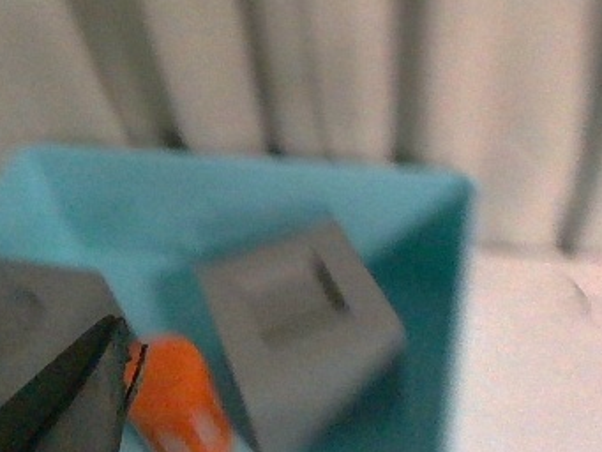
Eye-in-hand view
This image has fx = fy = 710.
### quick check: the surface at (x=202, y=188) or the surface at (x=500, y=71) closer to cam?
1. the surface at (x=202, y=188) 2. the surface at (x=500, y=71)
2

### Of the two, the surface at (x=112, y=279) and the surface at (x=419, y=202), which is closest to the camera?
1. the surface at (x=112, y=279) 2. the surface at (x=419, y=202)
2

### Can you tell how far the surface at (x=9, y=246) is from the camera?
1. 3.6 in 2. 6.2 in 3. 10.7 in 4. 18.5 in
4

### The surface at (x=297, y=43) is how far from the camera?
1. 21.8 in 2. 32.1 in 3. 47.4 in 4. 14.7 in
4

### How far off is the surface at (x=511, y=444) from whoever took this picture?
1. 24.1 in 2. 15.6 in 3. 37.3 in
2

